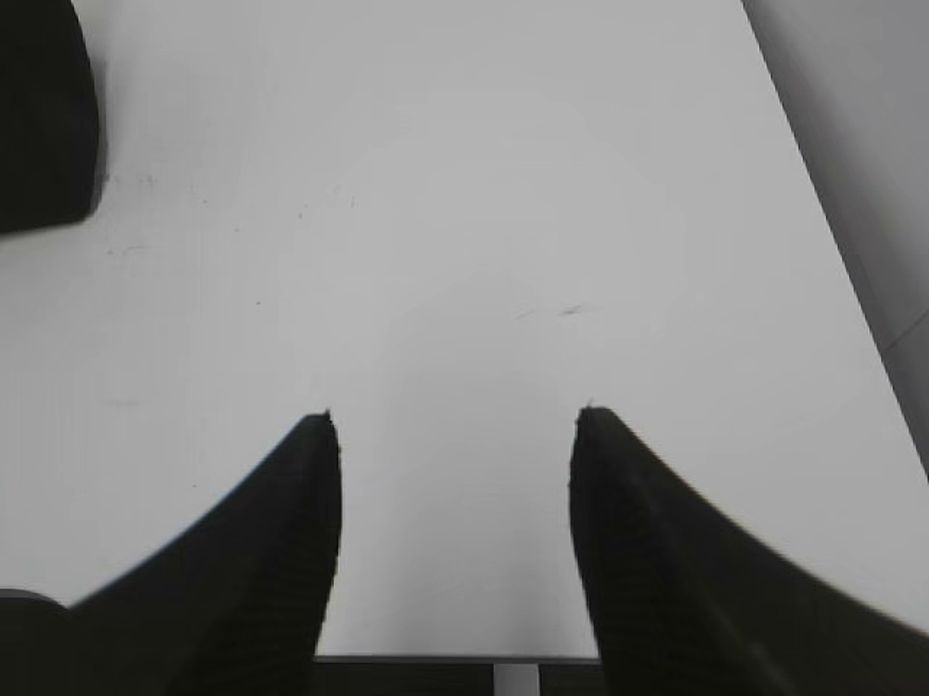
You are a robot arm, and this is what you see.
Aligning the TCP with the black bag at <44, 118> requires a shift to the left.
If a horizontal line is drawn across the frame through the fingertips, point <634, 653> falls below it.
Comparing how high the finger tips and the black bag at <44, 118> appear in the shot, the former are lower.
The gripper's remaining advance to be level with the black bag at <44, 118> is 29.4 cm.
